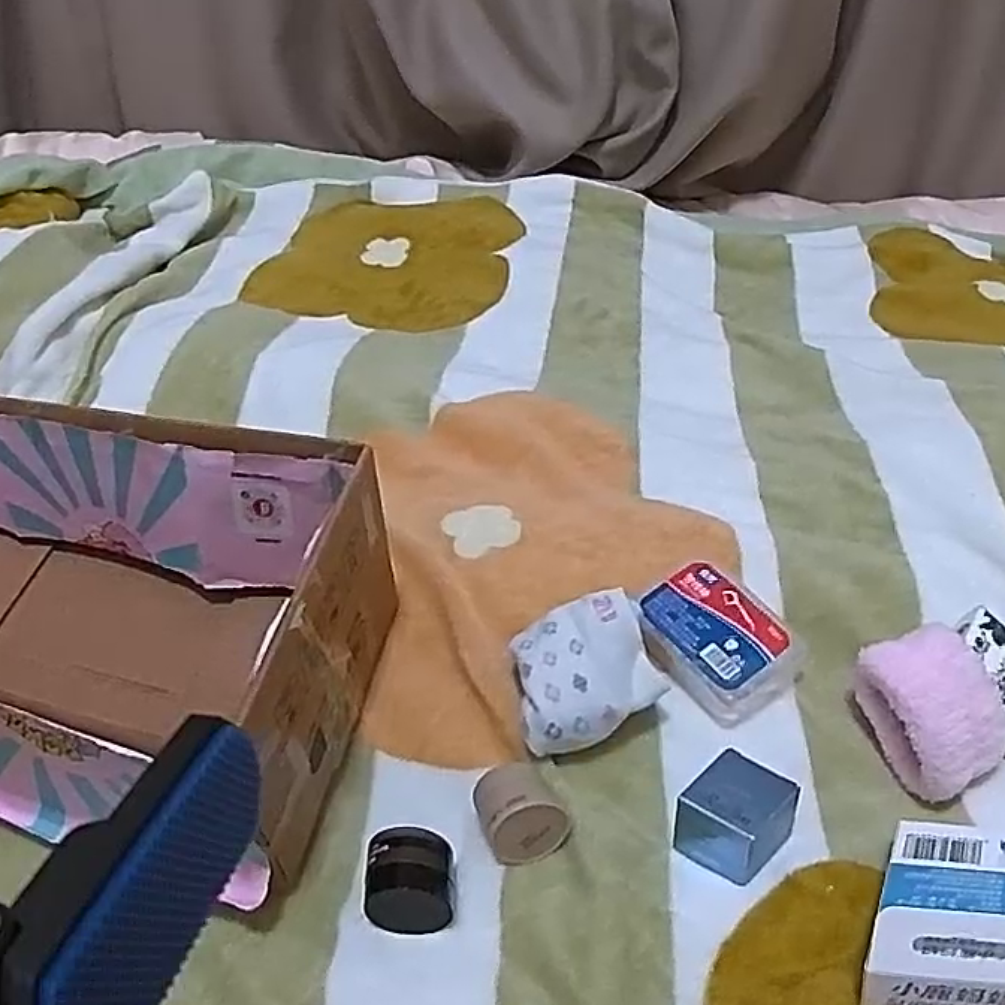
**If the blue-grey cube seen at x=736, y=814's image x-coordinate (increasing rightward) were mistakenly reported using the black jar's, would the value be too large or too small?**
too small

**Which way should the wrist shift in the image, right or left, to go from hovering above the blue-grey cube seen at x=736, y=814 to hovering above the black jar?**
left

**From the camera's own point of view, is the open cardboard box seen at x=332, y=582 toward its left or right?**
left

